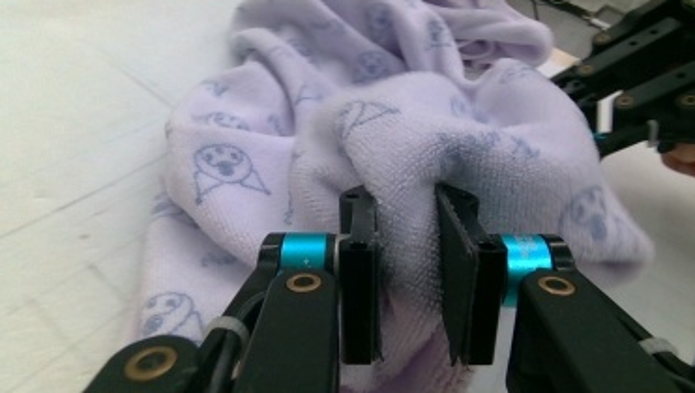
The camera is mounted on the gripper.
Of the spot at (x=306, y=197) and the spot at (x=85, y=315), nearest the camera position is the spot at (x=306, y=197).
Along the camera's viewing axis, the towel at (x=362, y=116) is 106 millimeters out.
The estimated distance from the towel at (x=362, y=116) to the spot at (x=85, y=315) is 117 millimeters.
